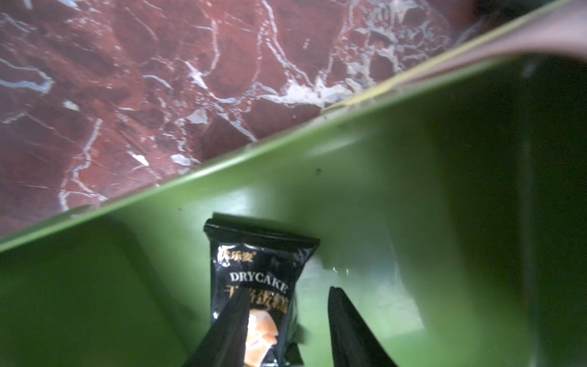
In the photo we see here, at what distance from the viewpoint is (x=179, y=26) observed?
13.8cm

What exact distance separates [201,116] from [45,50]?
95 millimetres

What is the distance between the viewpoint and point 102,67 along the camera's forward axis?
0.13 m

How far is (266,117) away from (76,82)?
4.84 inches

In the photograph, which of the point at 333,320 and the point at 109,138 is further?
the point at 109,138

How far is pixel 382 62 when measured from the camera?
0.17 meters

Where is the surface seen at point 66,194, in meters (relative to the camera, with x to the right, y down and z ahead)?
(-0.154, 0.009, 0.142)

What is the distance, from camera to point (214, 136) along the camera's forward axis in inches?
6.07

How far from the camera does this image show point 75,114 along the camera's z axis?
0.444 feet

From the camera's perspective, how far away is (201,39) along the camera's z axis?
141 mm

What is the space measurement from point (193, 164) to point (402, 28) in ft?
0.64

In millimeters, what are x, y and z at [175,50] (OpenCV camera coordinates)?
(-77, -82, 140)

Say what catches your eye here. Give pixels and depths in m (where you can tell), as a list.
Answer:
- black packet [260,254]: 0.104 m
- green drawer [348,165]

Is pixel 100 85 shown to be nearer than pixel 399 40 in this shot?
Yes

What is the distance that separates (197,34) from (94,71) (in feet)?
0.23

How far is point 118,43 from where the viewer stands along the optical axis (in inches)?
5.23

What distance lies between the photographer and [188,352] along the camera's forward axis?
120 mm
